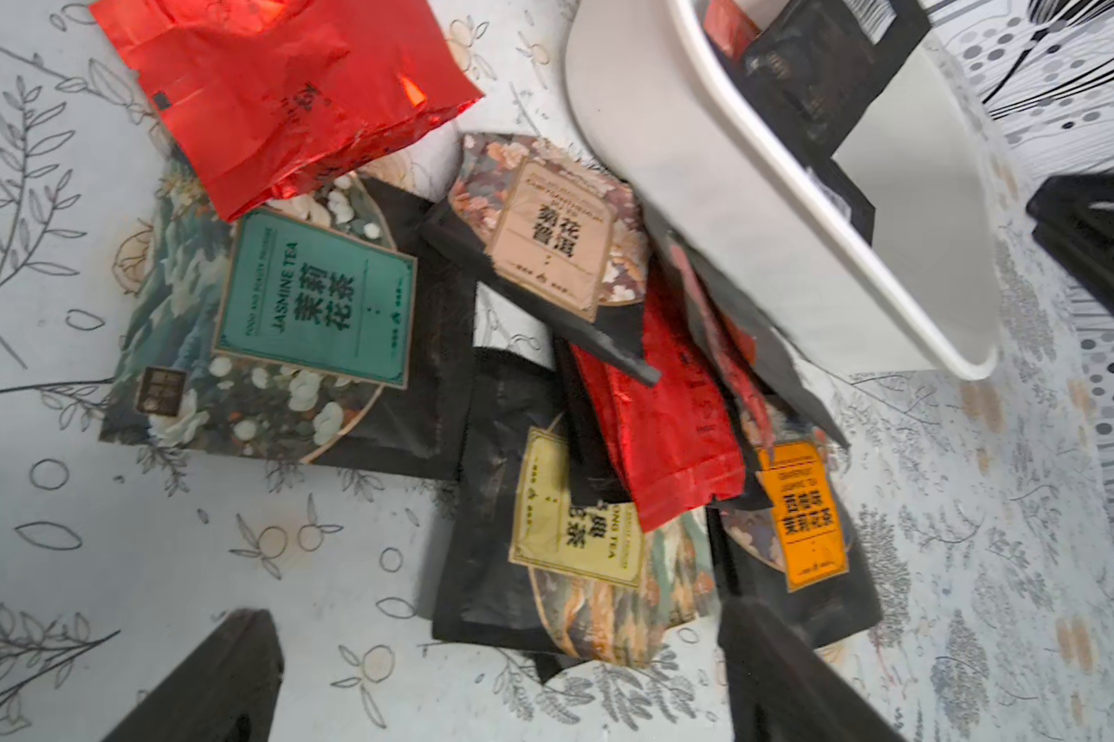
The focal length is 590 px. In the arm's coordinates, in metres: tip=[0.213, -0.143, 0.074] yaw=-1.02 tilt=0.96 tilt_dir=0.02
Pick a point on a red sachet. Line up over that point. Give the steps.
Red sachet: at (284, 48)
Where the gripper would land: (335, 587)
Offset right in the image ≈ -0.032 m
Offset up in the image ≈ 0.120 m
Image right, in the arm's axes = (cos(yaw), sin(yaw)) = (cos(-1.02), sin(-1.02)) = (0.523, -0.852)
Image up, in the arm's axes = (-sin(yaw), cos(yaw)) = (0.852, 0.523)
Move = offset right × image right + offset up × image up = -0.032 × (0.523, -0.852) + 0.120 × (0.852, 0.523) = (0.086, 0.090) m
Goal = tip + move = (0.213, -0.143) + (0.086, 0.090) = (0.299, -0.053) m
Length of the move = √(0.086² + 0.090²) = 0.124 m
Lined up to begin with (within 0.02 m)? 0.124 ≥ 0.02, so no
